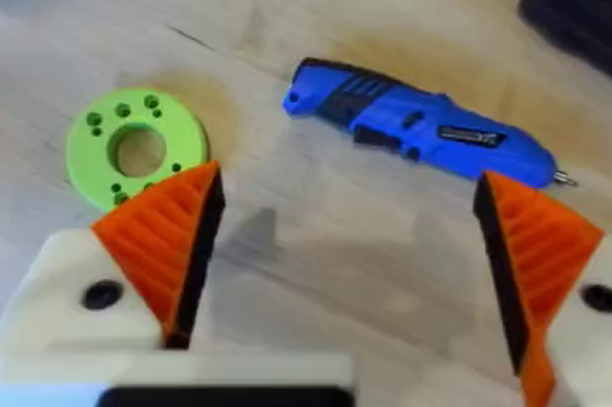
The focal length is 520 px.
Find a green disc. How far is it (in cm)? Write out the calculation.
Pixel: (133, 108)
Edge pixels: (68, 173), (188, 111)
Size in the image = sqrt((188 - 68)^2 + (173 - 111)^2) = 135 px
Real size ≈ 8.7 cm
Depth = focal length * real size / size in the image = 520 * 8.7 / 135 = 33.5 cm
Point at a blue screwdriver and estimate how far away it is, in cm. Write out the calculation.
Pixel: (402, 120)
Edge pixels: (424, 161), (446, 96)
Size in the image = sqrt((446 - 424)^2 + (161 - 96)^2) = 69 px
Real size ≈ 4.9 cm
Depth = focal length * real size / size in the image = 520 * 4.9 / 69 = 36.9 cm
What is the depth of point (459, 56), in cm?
42.6
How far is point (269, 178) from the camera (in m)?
0.383
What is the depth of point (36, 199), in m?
0.354
